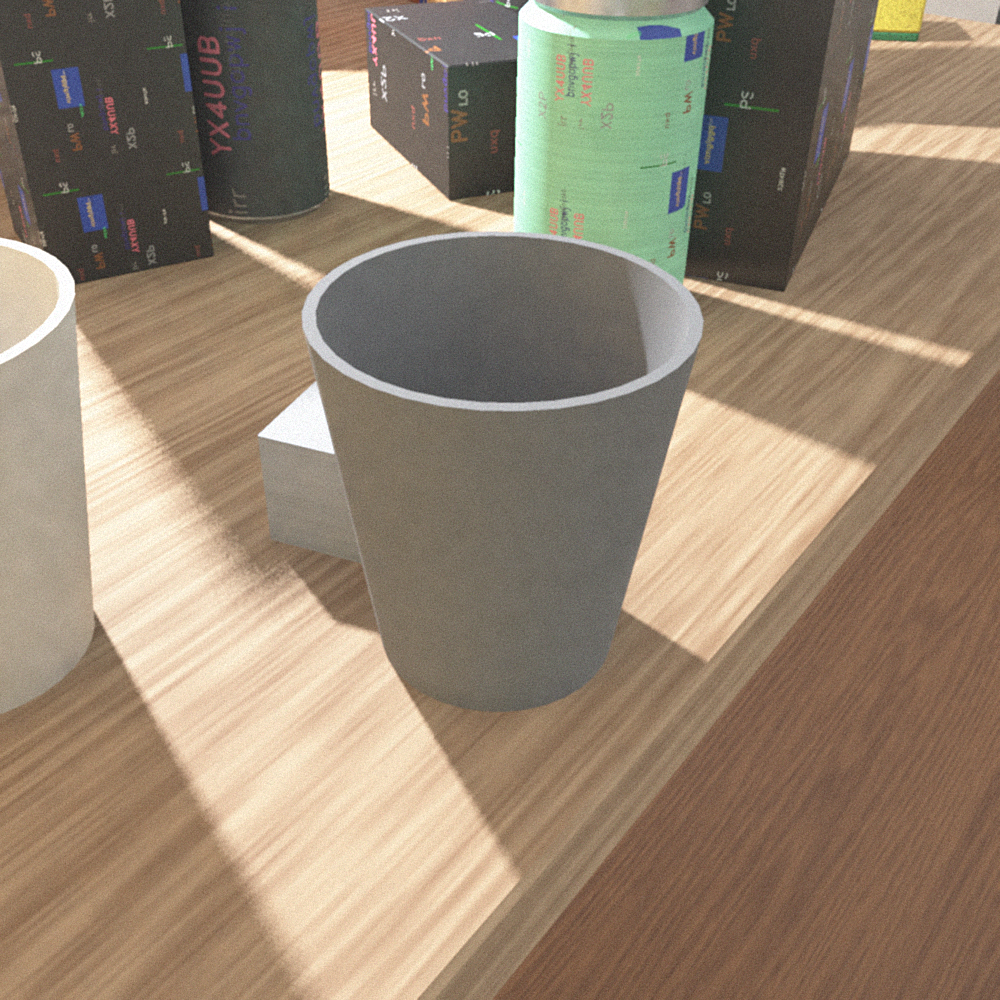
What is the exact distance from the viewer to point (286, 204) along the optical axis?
21.19 inches

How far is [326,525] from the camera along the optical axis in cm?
33.3

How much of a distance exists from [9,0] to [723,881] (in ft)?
3.59

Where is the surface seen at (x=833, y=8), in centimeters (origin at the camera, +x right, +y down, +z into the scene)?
(12.4, -18.2, 42.5)

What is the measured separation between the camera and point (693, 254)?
0.50 m

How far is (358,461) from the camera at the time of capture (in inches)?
9.81

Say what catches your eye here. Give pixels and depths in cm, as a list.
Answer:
- box [447,91]: 54.2 cm

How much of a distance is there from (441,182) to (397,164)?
0.05 metres

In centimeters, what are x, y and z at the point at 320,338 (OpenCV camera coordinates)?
(-3.8, -3.4, 24.5)

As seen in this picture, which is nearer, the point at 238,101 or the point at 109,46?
the point at 109,46

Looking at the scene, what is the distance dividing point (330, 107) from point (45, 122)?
0.901 ft

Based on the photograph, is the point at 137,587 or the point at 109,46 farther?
the point at 109,46

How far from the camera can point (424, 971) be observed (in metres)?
0.23

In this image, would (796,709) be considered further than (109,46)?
Yes

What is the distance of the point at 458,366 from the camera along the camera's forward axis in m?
0.31

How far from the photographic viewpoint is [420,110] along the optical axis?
582 mm

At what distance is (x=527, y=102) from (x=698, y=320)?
19.7cm

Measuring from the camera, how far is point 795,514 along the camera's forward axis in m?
0.36
